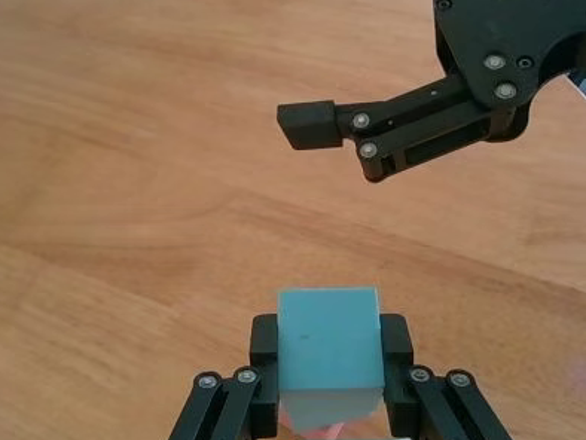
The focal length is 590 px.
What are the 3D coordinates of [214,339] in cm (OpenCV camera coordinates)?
(-3.6, 5.5, 27.3)

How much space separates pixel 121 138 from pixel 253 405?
241 millimetres

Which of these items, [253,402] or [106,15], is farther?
[106,15]

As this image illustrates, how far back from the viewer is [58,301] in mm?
288

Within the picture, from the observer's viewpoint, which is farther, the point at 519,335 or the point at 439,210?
the point at 439,210

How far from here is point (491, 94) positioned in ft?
0.535

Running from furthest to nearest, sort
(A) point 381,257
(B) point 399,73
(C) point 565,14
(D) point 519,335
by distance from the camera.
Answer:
(B) point 399,73 → (A) point 381,257 → (D) point 519,335 → (C) point 565,14

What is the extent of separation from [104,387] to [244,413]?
149mm

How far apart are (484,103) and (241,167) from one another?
0.184 m

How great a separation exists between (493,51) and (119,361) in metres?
0.205

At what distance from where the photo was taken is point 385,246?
0.295m

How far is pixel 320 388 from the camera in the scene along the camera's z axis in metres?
0.158

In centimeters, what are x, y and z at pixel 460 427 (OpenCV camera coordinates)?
(3.6, 4.4, 12.8)

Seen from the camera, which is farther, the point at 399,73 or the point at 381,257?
the point at 399,73

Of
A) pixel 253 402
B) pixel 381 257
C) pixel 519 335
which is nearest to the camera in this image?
pixel 253 402

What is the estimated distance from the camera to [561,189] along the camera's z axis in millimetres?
307

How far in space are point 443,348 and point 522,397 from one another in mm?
37

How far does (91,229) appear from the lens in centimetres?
31.0

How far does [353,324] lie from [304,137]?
59 mm

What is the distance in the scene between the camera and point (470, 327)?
0.882 feet

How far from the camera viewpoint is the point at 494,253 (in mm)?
289

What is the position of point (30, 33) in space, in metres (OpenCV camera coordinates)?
(-0.186, -0.133, 0.404)

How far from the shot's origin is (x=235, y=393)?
14.3 cm
